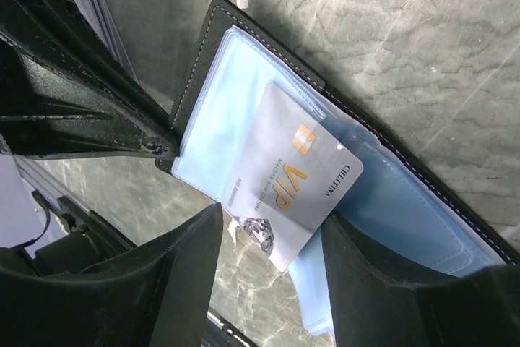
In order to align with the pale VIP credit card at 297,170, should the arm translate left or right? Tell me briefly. Right, that's it.
